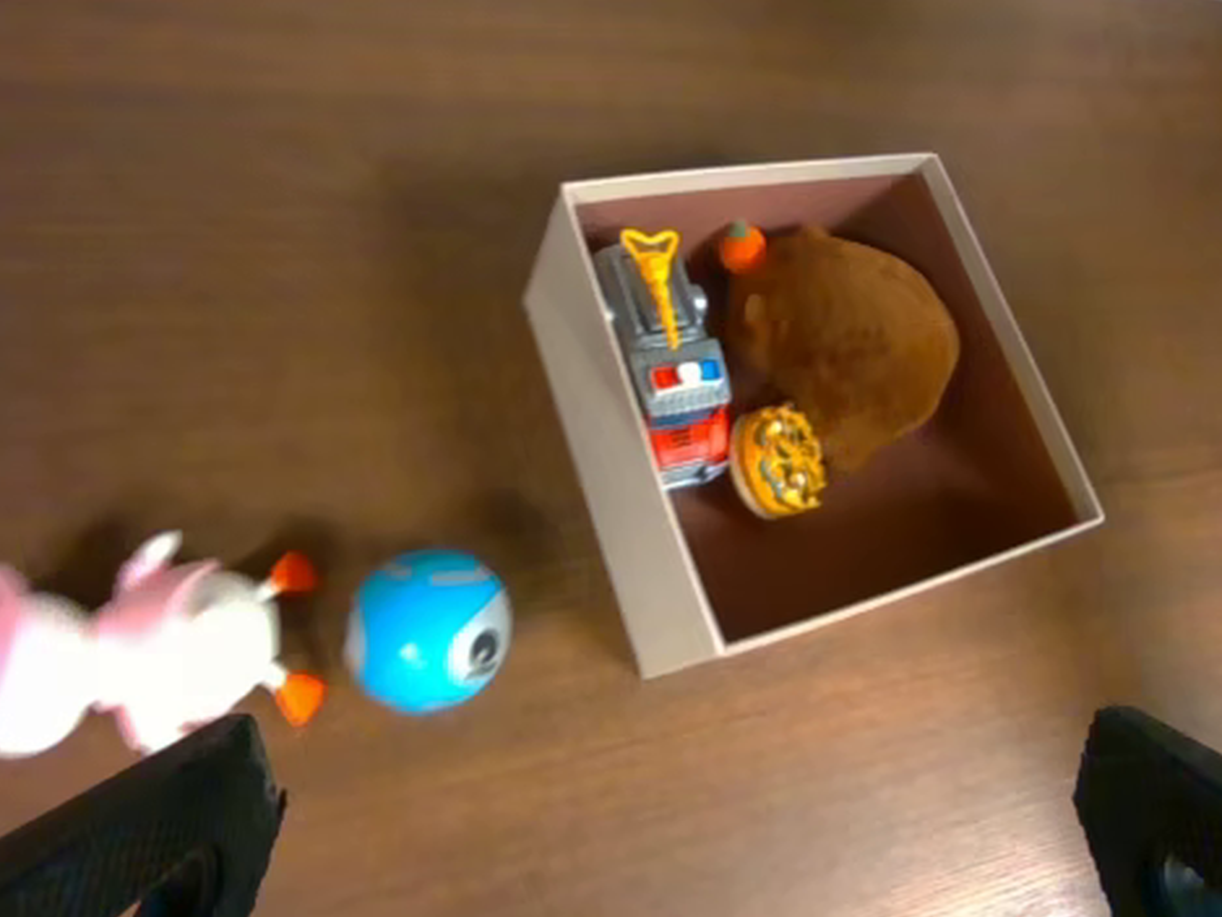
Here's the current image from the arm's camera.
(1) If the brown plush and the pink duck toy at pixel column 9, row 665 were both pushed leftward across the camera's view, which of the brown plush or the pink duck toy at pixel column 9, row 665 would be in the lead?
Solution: the pink duck toy
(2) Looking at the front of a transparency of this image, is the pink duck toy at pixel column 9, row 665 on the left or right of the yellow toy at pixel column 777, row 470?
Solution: left
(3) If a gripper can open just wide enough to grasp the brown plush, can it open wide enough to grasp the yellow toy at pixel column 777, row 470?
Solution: yes
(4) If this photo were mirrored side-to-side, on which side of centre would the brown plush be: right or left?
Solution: left
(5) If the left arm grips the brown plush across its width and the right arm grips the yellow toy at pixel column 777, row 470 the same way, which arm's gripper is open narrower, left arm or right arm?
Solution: right arm
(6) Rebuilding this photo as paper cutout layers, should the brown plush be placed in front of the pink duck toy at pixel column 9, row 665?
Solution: no
